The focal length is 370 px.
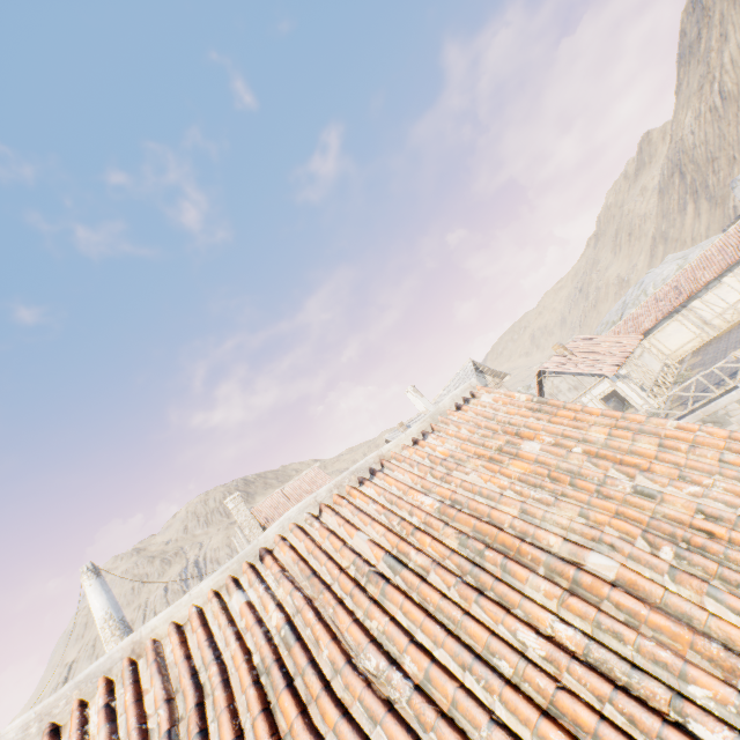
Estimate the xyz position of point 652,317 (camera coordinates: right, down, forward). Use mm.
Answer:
(20391, -3795, 26688)

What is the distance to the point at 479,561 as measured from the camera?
3.07 meters

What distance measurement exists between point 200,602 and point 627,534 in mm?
3744

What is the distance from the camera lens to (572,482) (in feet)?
11.5

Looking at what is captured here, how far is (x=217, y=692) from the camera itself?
2646mm

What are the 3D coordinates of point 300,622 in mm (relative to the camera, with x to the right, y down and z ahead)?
(-570, 2059, 3016)

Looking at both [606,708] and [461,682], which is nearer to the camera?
[606,708]

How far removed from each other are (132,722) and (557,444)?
14.3ft

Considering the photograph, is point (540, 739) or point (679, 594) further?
point (679, 594)

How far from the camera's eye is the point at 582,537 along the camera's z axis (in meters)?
3.00

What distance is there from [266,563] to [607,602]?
9.45ft

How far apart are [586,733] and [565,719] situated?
10cm

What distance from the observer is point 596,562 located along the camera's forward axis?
277cm

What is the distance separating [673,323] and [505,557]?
102 feet

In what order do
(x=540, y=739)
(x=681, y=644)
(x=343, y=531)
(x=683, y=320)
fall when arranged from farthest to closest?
(x=683, y=320) → (x=343, y=531) → (x=681, y=644) → (x=540, y=739)

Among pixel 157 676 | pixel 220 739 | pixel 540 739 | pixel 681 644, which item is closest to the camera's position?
pixel 540 739

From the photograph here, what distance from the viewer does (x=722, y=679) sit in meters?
2.00

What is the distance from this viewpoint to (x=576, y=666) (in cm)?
219

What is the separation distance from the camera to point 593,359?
912 inches

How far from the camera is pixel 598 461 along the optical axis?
362 cm

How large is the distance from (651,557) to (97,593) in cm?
2103

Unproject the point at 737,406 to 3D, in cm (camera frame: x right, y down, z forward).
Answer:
(1522, 151, 1534)

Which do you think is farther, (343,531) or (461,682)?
(343,531)
